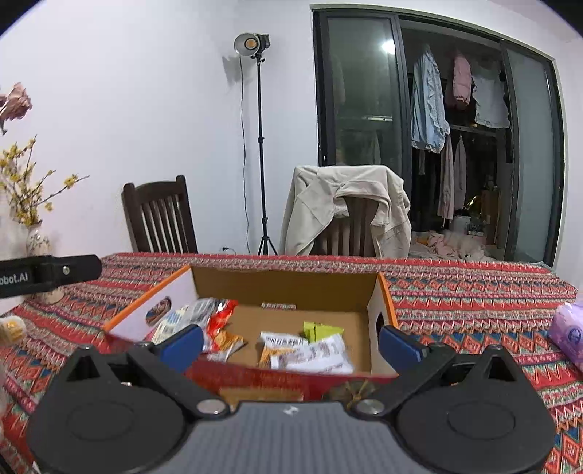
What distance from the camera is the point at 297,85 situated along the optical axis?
1.621 meters

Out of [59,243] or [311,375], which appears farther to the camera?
[59,243]

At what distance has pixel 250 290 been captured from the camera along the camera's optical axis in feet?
1.484

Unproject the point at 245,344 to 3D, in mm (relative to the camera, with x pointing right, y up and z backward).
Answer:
(-64, -111, -358)

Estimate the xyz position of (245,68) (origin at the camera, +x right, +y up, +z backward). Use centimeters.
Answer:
(-32.6, 137.1, -152.0)

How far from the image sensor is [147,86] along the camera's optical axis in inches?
33.00

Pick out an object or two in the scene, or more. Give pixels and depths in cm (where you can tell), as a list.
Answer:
- beige jacket [343,209]: 115.4 cm
- open cardboard box [284,284]: 43.6 cm
- yellowish snack [11,328]
- white printed packet [313,356]: 26.8 cm
- purple tissue pack [568,335]

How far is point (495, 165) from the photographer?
2.807 meters

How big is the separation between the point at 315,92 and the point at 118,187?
4.942 feet

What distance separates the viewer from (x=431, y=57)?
1.764 metres

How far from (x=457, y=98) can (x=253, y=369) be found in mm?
2764

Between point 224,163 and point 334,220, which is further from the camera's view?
point 224,163

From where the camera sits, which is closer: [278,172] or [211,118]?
[211,118]

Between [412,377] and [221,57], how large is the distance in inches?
78.58

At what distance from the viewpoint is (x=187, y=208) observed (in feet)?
3.950

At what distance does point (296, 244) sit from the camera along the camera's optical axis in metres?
1.190

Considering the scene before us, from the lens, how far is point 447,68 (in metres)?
1.843

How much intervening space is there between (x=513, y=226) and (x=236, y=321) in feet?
8.035
